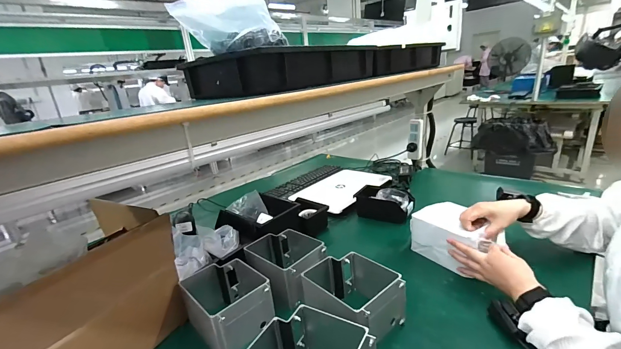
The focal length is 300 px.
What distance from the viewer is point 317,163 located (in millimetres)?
1571

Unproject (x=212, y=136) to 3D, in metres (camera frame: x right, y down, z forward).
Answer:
(-0.157, -0.061, 0.476)

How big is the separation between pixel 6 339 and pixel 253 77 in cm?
50.1

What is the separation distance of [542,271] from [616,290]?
24.2cm

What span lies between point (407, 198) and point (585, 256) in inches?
17.14

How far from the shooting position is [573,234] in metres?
0.681

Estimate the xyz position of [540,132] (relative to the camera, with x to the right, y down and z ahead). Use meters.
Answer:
(1.739, -0.318, 2.343)

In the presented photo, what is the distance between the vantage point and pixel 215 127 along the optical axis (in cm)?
47.5

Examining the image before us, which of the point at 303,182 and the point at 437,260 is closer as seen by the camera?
the point at 437,260

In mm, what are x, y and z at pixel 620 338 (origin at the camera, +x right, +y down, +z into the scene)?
(429, 229, 424)

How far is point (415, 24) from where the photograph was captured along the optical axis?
1190mm

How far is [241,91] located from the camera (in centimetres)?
56.0

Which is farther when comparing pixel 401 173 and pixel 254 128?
pixel 401 173

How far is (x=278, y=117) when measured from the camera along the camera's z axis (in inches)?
22.95

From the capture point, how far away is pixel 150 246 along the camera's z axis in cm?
52.9

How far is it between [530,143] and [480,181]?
149.8 centimetres

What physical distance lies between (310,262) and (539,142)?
97.37 inches

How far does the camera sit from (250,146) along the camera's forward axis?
0.561 metres

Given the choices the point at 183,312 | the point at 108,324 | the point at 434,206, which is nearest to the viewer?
the point at 108,324

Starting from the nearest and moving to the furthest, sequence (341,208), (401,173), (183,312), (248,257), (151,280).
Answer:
(151,280), (183,312), (248,257), (341,208), (401,173)

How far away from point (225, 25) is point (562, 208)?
0.804 metres

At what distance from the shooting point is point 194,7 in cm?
49.4

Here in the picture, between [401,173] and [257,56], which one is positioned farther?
[401,173]
